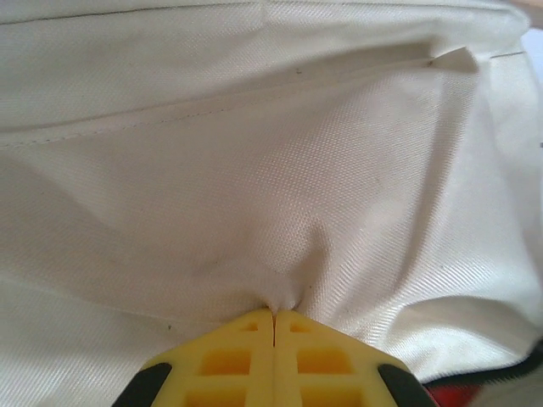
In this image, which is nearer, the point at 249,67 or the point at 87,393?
the point at 87,393

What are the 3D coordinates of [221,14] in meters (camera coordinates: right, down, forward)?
(-0.015, -0.059, 0.103)

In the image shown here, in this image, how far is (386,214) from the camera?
0.374 ft

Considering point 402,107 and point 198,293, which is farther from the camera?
point 402,107

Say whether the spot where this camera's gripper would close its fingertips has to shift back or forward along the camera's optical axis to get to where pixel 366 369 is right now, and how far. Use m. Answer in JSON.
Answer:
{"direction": "back", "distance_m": 0.031}

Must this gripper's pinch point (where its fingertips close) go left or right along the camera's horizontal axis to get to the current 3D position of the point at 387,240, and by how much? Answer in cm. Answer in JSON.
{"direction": "right", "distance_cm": 3.8}

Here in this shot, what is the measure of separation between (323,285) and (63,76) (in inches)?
3.74

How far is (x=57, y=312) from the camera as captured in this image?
0.09 metres

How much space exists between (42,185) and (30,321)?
3.6 centimetres

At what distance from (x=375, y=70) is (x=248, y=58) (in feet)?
0.17

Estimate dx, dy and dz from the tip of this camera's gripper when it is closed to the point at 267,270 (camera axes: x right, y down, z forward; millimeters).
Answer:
(-2, -15, 6)

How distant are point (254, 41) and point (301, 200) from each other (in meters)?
0.05

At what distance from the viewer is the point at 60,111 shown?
0.09 metres

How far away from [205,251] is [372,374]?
5.8 cm

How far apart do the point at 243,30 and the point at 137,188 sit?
0.197 feet

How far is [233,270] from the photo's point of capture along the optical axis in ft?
0.32

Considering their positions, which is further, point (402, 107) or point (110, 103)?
point (402, 107)

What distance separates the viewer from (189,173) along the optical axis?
10.1 cm

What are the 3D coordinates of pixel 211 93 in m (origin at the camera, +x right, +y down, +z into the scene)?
(-0.019, -0.036, 0.107)

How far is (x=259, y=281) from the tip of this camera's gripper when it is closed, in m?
0.01

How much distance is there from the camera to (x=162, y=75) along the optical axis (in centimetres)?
10.1

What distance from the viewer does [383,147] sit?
4.59 inches

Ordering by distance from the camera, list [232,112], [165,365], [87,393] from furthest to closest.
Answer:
[232,112] → [87,393] → [165,365]

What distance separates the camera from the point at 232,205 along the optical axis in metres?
0.10

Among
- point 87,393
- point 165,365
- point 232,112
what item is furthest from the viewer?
point 232,112

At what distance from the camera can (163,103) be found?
0.10m

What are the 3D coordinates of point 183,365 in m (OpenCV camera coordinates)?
(-0.017, 0.031, 0.064)
